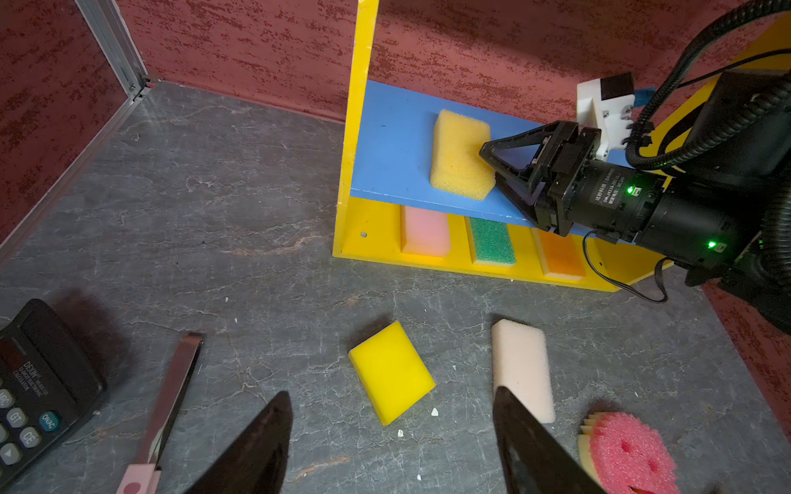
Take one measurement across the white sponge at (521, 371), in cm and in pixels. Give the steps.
Actual size ~ 7.8 cm
Endpoints: (493, 375), (548, 368)
Size in the image = sqrt((548 - 493)**2 + (375 - 368)**2) = 55 px
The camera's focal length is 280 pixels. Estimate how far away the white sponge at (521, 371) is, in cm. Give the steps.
Distance from the camera = focal length * actual size / size in the image = 280 * 7.8 / 55 = 39.7 cm
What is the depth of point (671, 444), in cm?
39.2
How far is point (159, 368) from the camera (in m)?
0.300
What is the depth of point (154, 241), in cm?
36.4
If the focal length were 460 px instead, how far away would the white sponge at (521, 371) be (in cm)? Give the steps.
Distance from the camera = focal length * actual size / size in the image = 460 * 7.8 / 55 = 65.2 cm
